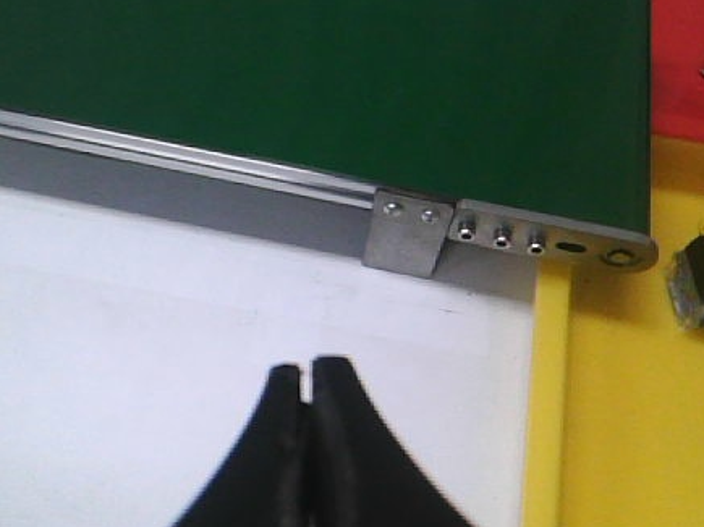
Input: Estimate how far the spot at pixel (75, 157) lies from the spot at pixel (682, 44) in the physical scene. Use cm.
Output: 34.0
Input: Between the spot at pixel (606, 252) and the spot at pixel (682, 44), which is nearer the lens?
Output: spot at pixel (606, 252)
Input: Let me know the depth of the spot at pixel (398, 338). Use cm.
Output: 37.1
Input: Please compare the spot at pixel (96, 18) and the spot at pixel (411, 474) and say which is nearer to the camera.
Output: spot at pixel (411, 474)
